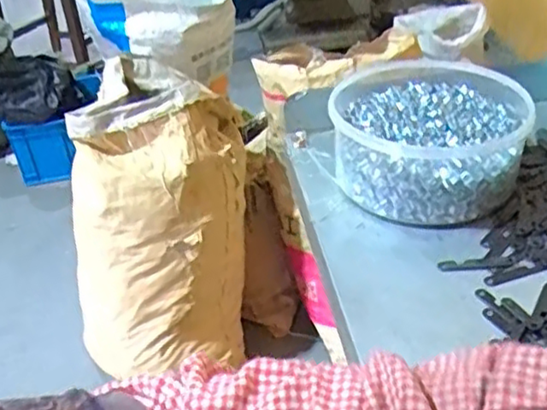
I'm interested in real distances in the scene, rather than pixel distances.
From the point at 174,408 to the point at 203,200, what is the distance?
947mm

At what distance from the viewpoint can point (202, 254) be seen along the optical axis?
127.1 centimetres

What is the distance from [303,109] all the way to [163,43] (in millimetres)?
974

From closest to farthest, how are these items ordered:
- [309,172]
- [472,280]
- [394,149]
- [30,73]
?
1. [472,280]
2. [394,149]
3. [309,172]
4. [30,73]

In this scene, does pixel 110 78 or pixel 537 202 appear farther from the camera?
pixel 110 78

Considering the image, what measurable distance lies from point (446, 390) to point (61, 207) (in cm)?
194.7

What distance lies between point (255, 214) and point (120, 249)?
18.66 inches

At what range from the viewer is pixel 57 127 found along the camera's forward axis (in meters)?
2.200

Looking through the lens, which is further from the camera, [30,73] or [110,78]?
[30,73]

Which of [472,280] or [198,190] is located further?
[198,190]

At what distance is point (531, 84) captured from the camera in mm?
642

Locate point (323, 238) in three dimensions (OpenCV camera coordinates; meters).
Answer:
(0.037, 0.025, 0.507)

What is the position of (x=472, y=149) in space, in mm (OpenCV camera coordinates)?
(144, -40, 496)

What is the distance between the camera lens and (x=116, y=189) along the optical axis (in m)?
1.212

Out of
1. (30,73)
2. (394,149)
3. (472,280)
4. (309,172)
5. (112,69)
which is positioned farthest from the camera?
(30,73)

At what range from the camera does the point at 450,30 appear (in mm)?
2254

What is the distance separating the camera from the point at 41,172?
2249 millimetres

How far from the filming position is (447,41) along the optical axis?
7.138 ft

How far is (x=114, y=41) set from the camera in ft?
5.141

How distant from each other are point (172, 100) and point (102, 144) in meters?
0.147

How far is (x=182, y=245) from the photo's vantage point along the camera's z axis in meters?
1.252

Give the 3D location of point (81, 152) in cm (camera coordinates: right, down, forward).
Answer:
(-33.9, -9.3, 122.4)

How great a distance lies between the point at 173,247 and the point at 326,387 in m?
0.986
